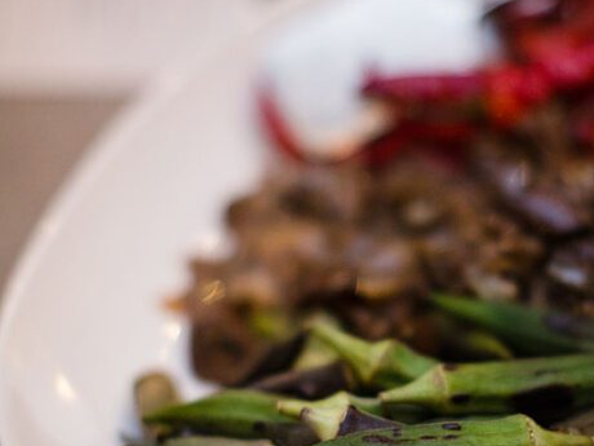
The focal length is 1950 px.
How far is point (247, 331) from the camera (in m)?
0.618
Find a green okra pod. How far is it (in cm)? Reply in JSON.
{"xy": [537, 384], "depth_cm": 53.9}
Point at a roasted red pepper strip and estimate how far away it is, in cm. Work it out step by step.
Position in the image: (465, 93)
Endpoints: (366, 95), (553, 91)
Span in pixels = √((553 - 366)² + (95 - 91)²) = 187 px
Physical span ≈ 6.7 cm
Distance = focal length × physical span / span in pixels = 1950 × 6.7 / 187 = 69.9 cm
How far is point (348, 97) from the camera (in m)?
0.750
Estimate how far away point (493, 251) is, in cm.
59.9
